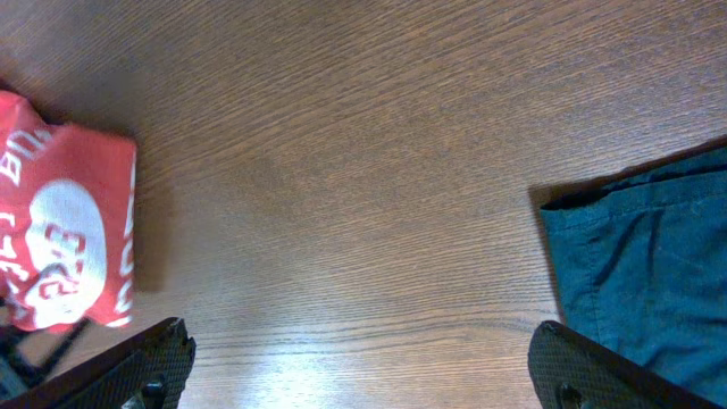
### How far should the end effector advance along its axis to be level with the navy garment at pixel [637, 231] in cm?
10.3

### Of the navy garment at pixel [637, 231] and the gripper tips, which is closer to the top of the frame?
the navy garment at pixel [637, 231]

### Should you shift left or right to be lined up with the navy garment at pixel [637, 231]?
right

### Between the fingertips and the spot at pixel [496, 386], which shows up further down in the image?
the spot at pixel [496, 386]

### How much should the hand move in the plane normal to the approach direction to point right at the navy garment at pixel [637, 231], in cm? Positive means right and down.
[15.0, 2.5]

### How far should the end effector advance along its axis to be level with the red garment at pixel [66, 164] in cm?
19.2

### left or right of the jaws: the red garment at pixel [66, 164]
left

